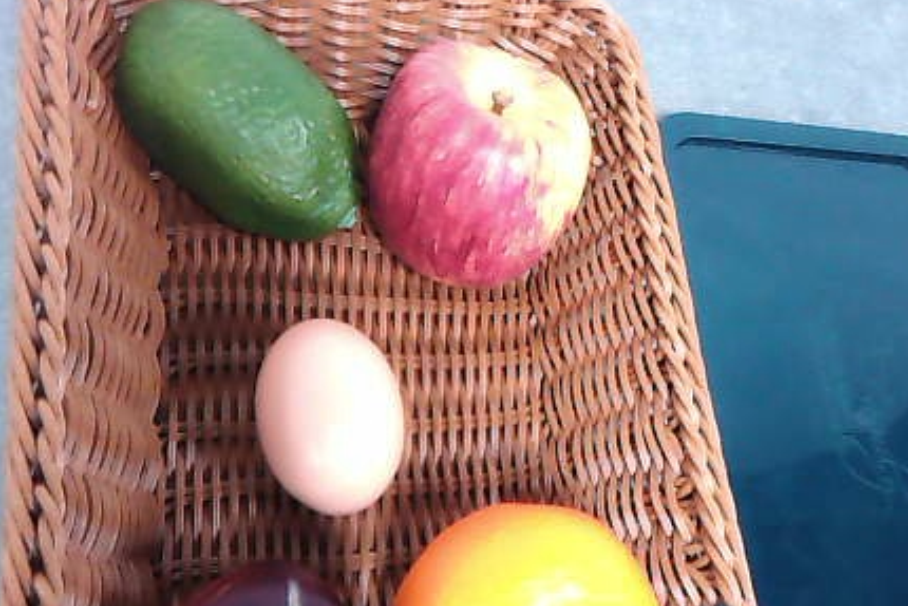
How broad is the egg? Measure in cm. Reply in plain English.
The estimated width of the egg is 4.2 centimetres.
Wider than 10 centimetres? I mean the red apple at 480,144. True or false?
False
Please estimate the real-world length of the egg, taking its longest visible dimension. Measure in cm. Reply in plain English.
Along its longest axis, the egg measures 5.9 centimetres.
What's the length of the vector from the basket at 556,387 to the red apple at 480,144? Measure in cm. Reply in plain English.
The red apple at 480,144 lies at a distance from the basket at 556,387 of about 9.4 centimetres.
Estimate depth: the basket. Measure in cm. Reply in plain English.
The basket sits 34.2 centimetres from the camera.
